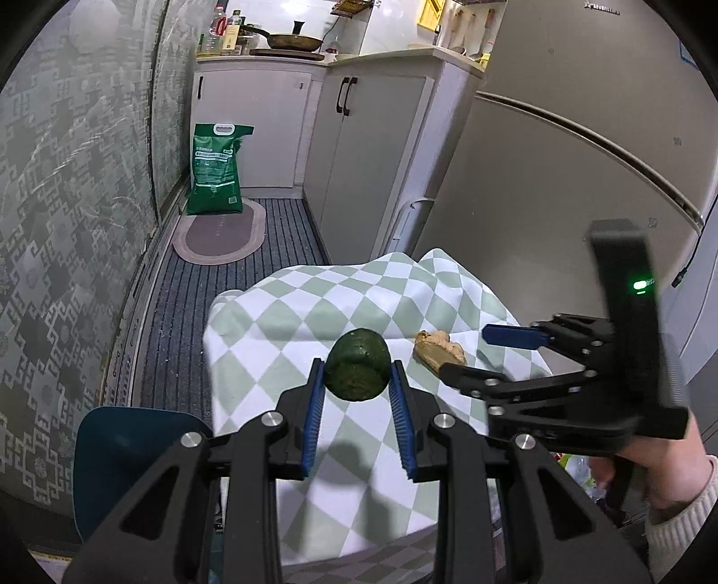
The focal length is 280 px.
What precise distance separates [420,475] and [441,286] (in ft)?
0.706

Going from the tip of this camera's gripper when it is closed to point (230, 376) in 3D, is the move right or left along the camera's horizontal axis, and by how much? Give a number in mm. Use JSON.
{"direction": "left", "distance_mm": 76}

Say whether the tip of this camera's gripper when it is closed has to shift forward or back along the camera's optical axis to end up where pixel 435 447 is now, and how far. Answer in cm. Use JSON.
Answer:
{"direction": "back", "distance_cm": 6.1}

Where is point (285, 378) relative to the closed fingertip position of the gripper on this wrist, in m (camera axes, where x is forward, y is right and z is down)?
(0.035, -0.045, 0.016)

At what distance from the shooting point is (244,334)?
17.7 cm

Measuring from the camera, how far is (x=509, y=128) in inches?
11.58

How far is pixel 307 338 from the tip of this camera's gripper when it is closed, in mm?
72

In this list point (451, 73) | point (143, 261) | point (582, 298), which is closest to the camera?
point (582, 298)

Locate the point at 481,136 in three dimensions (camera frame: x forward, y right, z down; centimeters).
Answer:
(35.0, 19.6, -25.5)

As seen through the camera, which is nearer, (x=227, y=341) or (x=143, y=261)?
(x=227, y=341)

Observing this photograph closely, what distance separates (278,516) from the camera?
3.96 inches

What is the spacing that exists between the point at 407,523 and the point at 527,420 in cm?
8.1

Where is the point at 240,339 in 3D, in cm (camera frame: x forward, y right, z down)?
(17.3, -7.9, 2.8)

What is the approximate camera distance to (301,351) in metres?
0.185

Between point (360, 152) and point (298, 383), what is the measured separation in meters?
0.626

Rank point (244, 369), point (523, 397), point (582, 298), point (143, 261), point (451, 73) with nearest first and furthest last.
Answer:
point (523, 397), point (244, 369), point (582, 298), point (451, 73), point (143, 261)

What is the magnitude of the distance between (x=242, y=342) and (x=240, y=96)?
3.887 ft

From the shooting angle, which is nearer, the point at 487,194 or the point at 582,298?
the point at 582,298

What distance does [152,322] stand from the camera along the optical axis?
2.020ft

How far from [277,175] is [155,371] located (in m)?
1.023

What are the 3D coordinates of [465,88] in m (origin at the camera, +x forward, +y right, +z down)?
(0.360, 0.194, -0.375)

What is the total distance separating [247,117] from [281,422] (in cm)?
127.0

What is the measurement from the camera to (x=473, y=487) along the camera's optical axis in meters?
0.049

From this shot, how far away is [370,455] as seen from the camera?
14.4 centimetres

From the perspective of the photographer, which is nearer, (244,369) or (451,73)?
(244,369)

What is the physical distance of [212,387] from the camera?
139 millimetres

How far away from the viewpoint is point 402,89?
421mm
